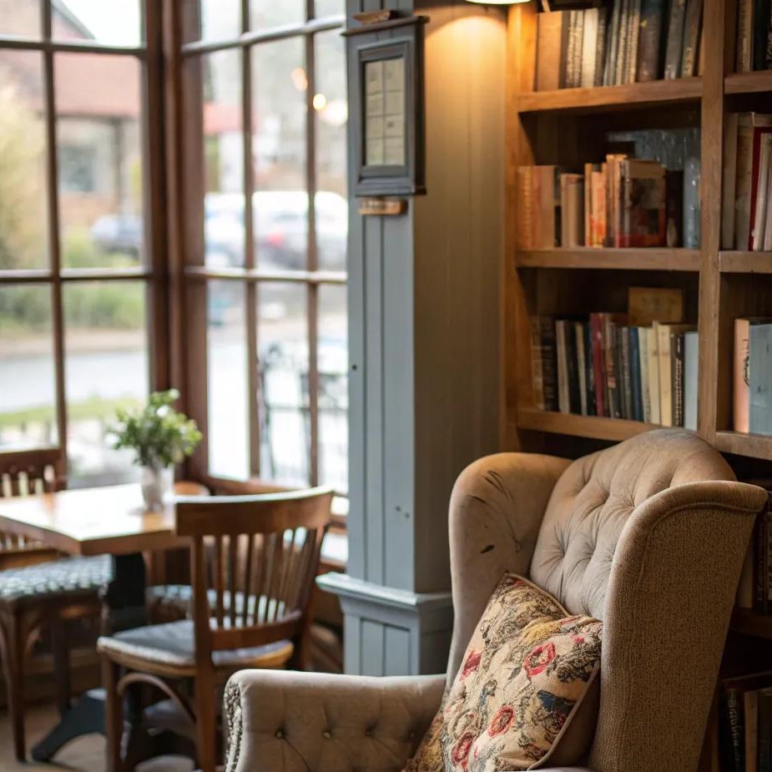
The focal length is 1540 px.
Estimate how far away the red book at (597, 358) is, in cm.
331.6
